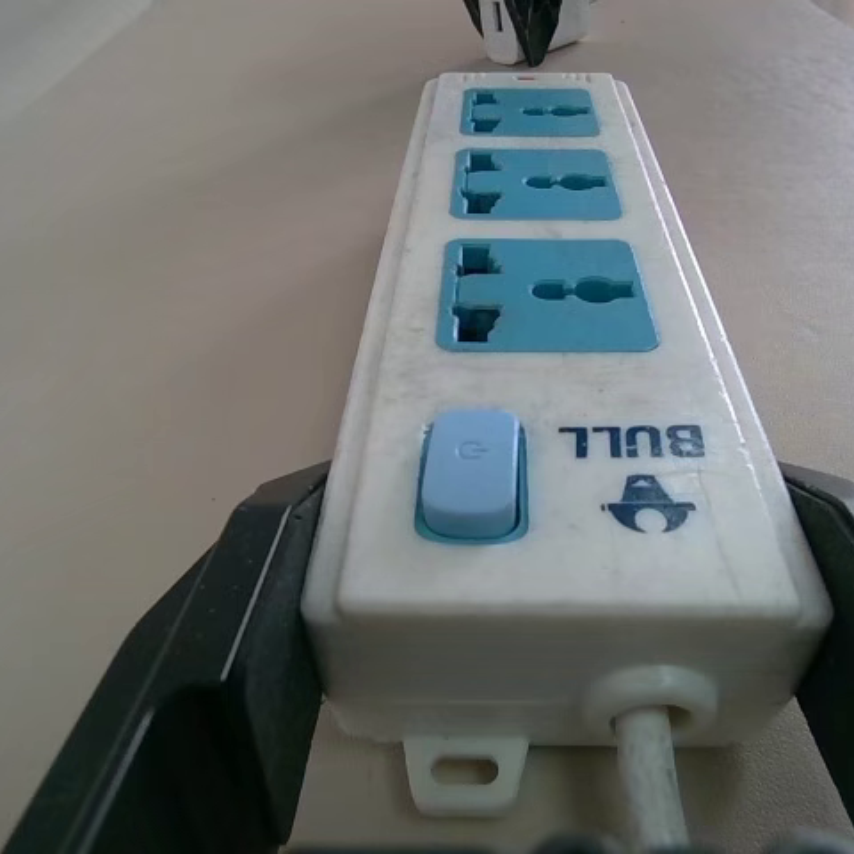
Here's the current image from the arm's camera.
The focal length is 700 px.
Q: Which would more easily pass through a narrow gap, the power strip near (561, 550) or the blue switch near (470, 475)?
A: the blue switch
Q: Turned upside down by a half turn, would the image show the power strip near (561, 550) in its right half?
A: no
